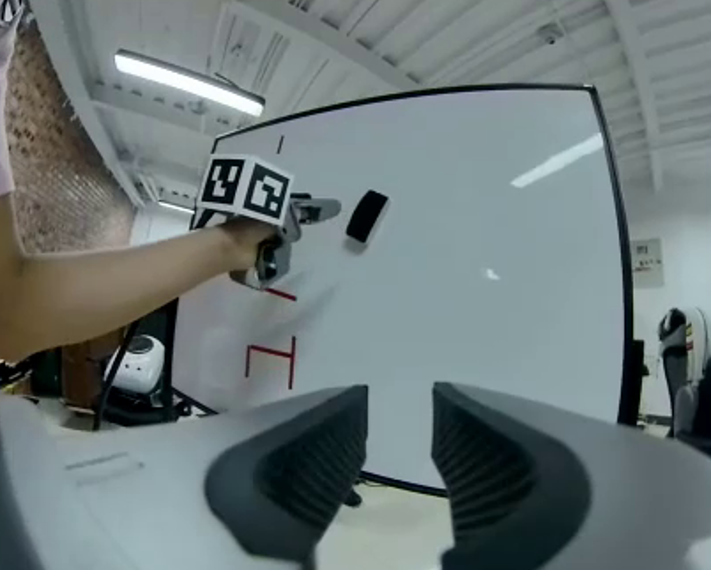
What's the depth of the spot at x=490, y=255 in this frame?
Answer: 0.46 m.
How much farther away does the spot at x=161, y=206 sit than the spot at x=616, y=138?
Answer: 3.01 m.
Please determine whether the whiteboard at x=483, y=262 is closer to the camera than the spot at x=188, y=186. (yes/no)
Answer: Yes.
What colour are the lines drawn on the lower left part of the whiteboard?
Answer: The lines are red.
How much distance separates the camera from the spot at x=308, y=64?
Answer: 1.73 m.
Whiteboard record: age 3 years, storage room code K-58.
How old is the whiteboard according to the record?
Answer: The whiteboard is 3 years old.
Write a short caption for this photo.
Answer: A person's arm holds a gripper device with printed markers up to a whiteboard, seen from between another gripper's jaws.
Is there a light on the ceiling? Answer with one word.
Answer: Yes
